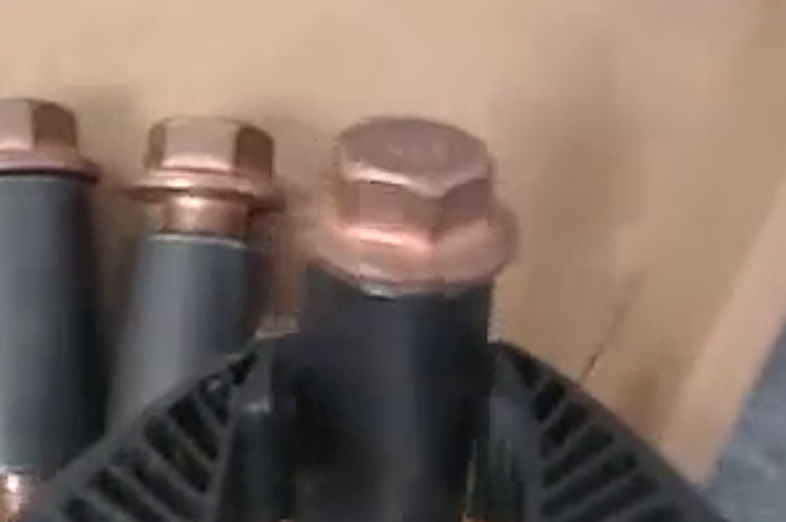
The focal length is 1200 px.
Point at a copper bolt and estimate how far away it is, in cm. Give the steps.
Position in the image: (209, 182)
Opposite edges: (144, 169), (274, 182)
Span in pixels = √((274 − 144)² + (182 − 169)²) = 131 px
Actual span ≈ 1.8 cm
Depth = focal length × actual span / span in pixels = 1200 × 1.8 / 131 = 16.5 cm
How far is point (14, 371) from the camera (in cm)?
15.7
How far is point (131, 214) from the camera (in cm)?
18.0
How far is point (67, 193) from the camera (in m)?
0.165
